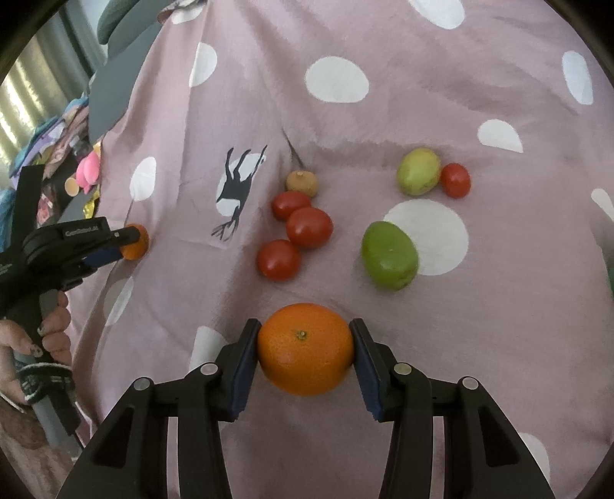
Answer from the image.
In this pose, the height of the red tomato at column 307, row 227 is 1 inch.
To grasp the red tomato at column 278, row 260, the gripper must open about 1 inch.
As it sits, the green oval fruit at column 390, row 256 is 1 inch tall.
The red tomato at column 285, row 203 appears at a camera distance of 7 inches.
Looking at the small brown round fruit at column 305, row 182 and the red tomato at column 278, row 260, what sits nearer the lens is the red tomato.
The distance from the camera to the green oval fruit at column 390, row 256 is 5 inches.
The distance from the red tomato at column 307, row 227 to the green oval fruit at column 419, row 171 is 4 inches.
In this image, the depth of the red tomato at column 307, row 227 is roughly 6 inches.
